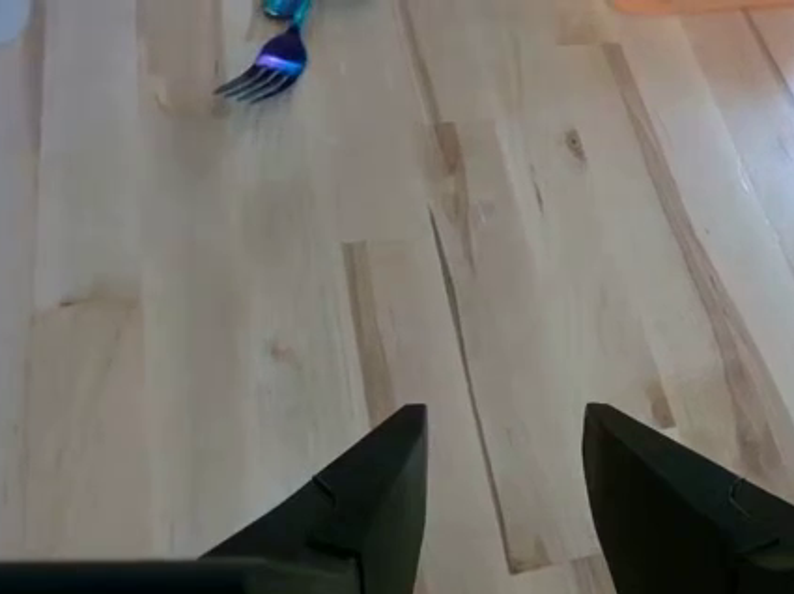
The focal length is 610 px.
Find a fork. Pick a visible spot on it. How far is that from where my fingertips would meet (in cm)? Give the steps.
Where the fingertips would meet: at (523, 438), depth ≈ 10.9 cm
Fork: at (268, 77), depth ≈ 31.2 cm
Ahead = object depth − fingertip depth = 31.2 − 10.9 = 20.3 cm
Right of the fingertips ≈ -11.2 cm
Down from the fingertips ≈ -15.1 cm
Distance = √(ahead² + right² + down²) = √(20.3² + (-11.2)² + (-15.1)²) = 27.7 cm
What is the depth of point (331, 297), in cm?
27.2
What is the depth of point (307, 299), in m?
0.270
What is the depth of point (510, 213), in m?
0.300
